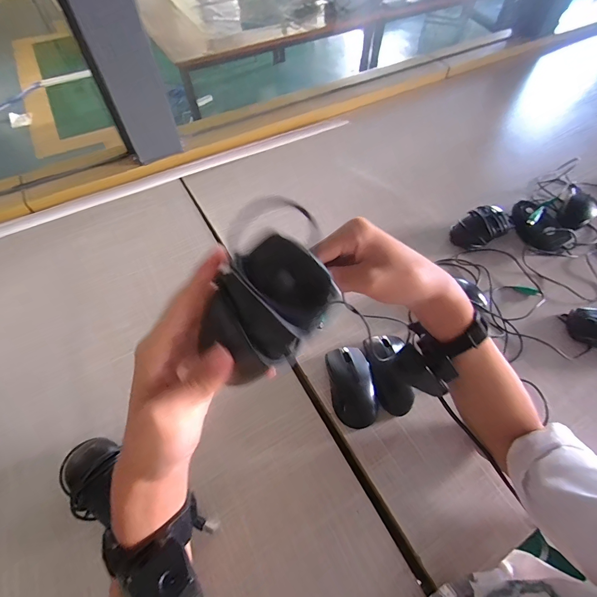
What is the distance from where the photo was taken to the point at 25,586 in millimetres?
345

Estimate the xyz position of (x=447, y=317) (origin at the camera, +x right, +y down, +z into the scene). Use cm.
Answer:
(13.1, 1.7, 29.0)

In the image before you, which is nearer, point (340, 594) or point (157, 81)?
point (340, 594)

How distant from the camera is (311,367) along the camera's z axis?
467 millimetres

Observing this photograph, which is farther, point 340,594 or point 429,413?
point 429,413

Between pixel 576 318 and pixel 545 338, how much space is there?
0.289 feet

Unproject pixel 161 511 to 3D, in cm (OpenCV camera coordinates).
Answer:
(-9.3, 14.5, 22.4)

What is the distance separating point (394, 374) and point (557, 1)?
140.4 cm

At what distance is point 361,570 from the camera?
0.353m

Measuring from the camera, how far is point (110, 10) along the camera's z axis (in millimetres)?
511

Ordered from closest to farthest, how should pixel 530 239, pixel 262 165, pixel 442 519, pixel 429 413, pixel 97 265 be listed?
1. pixel 442 519
2. pixel 429 413
3. pixel 97 265
4. pixel 530 239
5. pixel 262 165

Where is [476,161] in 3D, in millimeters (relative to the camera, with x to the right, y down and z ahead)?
(486, -374, 902)

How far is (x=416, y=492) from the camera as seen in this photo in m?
0.392

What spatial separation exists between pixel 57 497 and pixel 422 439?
1.436ft

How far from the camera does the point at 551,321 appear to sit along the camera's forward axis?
0.517m

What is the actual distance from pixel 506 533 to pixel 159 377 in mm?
421

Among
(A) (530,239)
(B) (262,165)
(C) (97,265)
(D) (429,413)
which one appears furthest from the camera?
(B) (262,165)

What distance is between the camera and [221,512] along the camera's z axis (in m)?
0.383

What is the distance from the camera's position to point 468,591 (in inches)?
12.30

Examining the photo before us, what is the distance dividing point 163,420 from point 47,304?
609mm

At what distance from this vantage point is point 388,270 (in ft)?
0.832

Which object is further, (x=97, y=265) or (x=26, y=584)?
(x=97, y=265)

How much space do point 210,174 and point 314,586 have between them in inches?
28.84
